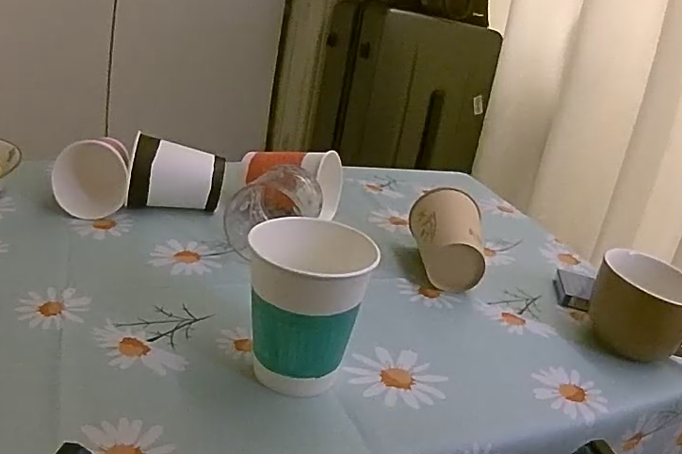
> If you walked around to the far side and faced the camera, would the black-and-white cup at pixel (177, 171) be on your left or right relative to the brown mug at pixel (646, 303)?
right
> If the robot clears objects from right to left in the image, which does it pick first, the pink cup at pixel (88, 190) or the teal-banded paper cup at pixel (312, 308)?
the teal-banded paper cup
> To tow the red-and-white cup at pixel (332, 184) farther from the beige paper cup at pixel (448, 237), which way should the robot drag it, right or left?
left
> If the gripper were lined up over the beige paper cup at pixel (448, 237) but meant to reach the teal-banded paper cup at pixel (312, 308), which way should it shift in the image, left or right?
left
